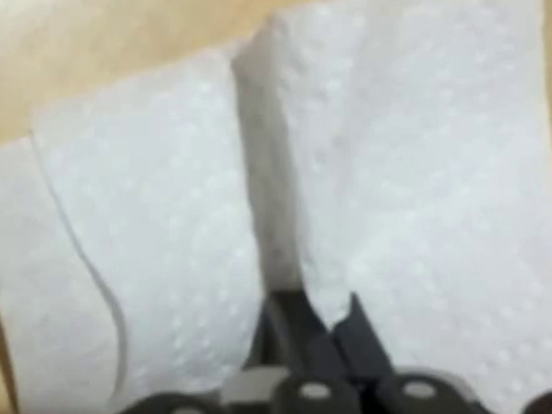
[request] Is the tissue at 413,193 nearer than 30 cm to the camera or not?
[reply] Yes.
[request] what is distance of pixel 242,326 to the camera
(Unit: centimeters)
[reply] 16.8 cm.
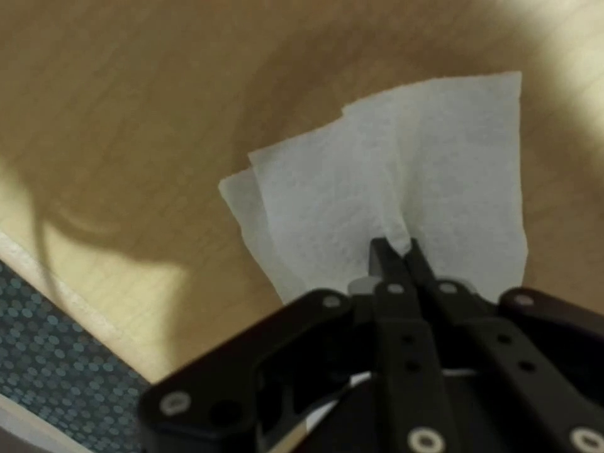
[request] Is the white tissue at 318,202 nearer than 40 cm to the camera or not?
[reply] Yes.
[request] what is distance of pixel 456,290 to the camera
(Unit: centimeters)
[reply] 12.6 cm.
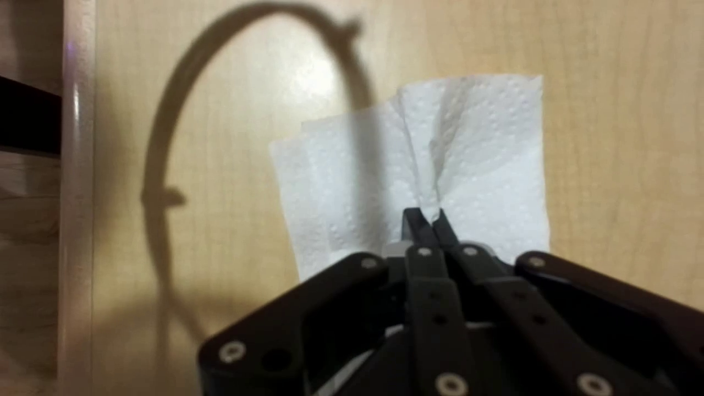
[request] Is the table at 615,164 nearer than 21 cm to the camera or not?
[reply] Yes.
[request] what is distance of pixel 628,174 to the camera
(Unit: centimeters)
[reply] 16.8 cm.
